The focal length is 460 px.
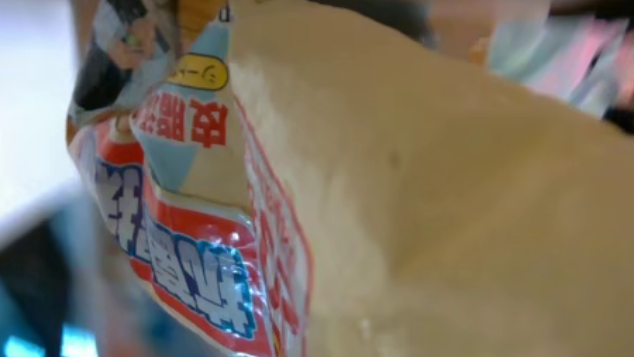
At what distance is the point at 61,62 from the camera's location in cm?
85.5

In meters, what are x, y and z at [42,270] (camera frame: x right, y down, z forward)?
(-0.493, 0.166, 0.822)

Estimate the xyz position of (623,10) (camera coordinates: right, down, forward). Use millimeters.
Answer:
(281, -153, 416)

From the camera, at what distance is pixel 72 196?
91.3 cm

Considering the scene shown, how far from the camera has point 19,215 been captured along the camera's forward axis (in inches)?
29.40

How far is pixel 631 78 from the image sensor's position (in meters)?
0.404

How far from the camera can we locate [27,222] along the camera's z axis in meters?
0.770

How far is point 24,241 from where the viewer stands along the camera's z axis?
0.763 meters

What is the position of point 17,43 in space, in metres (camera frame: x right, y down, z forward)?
(-0.464, -0.209, 0.728)

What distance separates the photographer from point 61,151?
2.839 ft

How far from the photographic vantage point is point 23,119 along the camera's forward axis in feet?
2.447

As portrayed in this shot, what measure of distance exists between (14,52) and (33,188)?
220 millimetres

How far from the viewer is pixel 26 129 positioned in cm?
75.5
